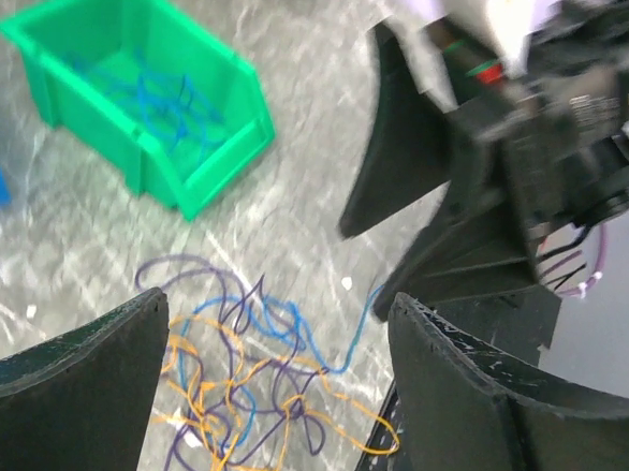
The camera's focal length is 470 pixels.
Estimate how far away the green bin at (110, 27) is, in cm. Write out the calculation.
Physical span ≈ 13.0 cm
Edges: (86, 143), (187, 17)
Span in the image = √((187 − 86)² + (143 − 17)²) = 161 px
Depth = focal length × physical span / span in the image = 470 × 13.0 / 161 = 38.0 cm
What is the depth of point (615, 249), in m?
0.546
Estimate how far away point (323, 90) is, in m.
0.504
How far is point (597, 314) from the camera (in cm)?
48.8
